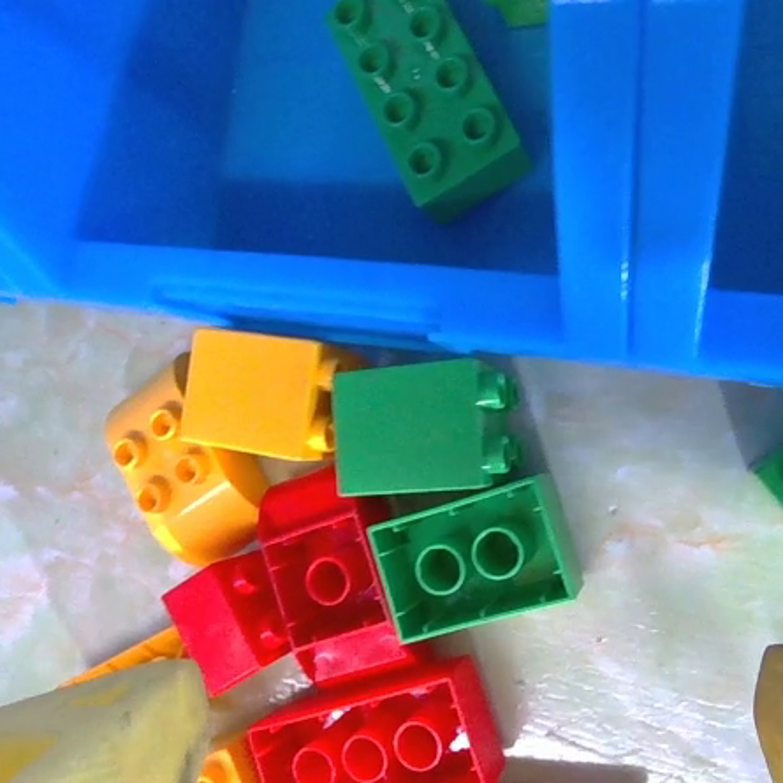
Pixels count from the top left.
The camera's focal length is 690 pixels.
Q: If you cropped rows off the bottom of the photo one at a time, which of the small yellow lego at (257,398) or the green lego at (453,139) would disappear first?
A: the small yellow lego
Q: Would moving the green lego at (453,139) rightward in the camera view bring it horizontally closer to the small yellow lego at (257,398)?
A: no
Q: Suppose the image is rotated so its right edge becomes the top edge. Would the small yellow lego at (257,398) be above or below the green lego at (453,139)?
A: below
